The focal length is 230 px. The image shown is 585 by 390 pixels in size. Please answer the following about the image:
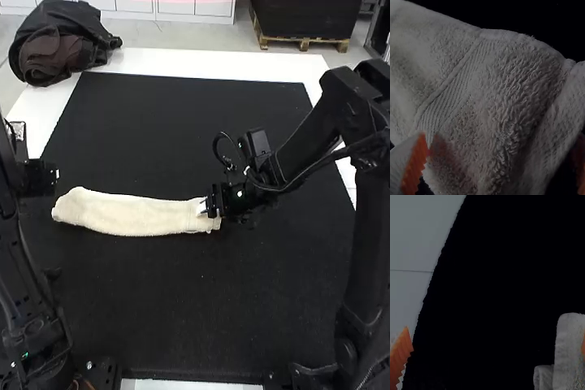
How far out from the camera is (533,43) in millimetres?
111

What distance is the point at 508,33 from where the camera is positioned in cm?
12.7

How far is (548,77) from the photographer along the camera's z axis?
0.331 feet

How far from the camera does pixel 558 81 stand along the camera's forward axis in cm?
10.0

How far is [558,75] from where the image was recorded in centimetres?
10.1

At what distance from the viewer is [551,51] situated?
105 millimetres

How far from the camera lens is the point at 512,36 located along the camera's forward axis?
12.3 centimetres

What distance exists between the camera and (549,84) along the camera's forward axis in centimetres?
10.0
